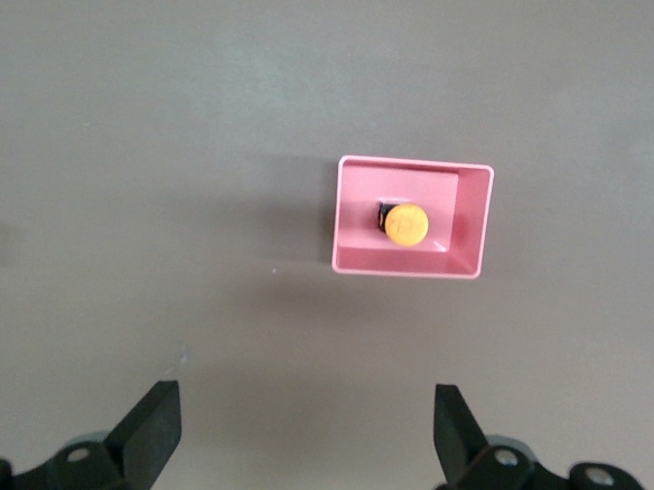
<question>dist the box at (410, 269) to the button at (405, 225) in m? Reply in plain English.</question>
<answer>approx 0.059 meters</answer>
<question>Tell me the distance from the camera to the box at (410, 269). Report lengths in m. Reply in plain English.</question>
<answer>Close to 0.428 meters.</answer>
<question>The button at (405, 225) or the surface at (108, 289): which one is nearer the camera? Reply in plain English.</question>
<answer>It looks like the button at (405, 225) is nearer.</answer>
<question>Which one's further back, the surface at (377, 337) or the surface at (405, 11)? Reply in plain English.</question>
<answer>The surface at (377, 337) sits farther back.</answer>
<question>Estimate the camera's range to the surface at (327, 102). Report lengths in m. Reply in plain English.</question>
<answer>Roughly 0.440 meters.</answer>
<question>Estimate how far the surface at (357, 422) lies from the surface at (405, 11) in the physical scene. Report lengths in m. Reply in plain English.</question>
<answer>The distance is about 0.461 meters.</answer>
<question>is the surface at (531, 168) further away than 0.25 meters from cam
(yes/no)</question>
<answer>yes</answer>
